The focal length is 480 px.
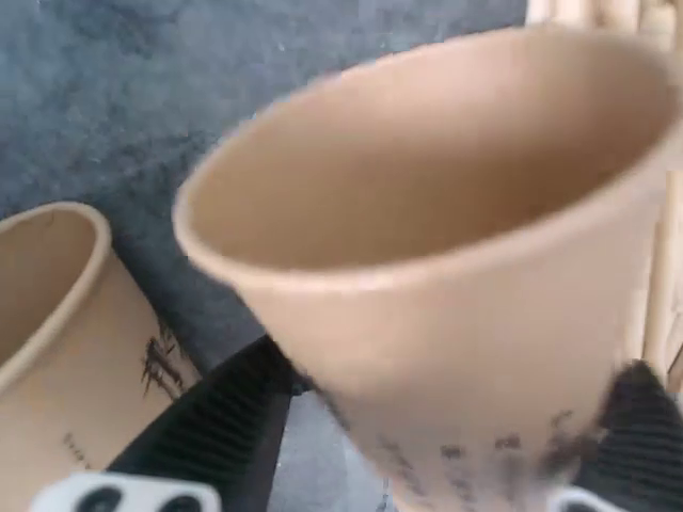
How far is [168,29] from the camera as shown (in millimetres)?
108

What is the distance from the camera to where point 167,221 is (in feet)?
0.440

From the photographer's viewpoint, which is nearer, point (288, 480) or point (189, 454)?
point (189, 454)

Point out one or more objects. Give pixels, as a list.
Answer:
- paper cup (427, 212)

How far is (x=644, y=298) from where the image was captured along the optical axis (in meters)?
0.139

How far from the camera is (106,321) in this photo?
107mm

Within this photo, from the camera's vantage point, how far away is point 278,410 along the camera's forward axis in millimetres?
103

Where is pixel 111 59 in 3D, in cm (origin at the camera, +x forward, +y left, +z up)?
(11.1, 5.5, 4.5)

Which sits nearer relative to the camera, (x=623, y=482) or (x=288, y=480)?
(x=623, y=482)

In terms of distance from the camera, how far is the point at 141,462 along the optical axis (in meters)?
0.080

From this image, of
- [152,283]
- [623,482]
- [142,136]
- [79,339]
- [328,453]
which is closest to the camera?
[623,482]

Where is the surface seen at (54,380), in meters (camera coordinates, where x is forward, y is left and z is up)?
(0.094, 0.058, -0.024)

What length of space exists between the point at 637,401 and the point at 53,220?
0.474 ft

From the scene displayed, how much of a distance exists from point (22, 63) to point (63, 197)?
0.114 feet

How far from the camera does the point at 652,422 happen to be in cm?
8.6

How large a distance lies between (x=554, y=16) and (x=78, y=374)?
12.3cm

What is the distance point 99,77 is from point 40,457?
0.083m

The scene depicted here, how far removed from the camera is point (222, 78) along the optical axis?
113mm
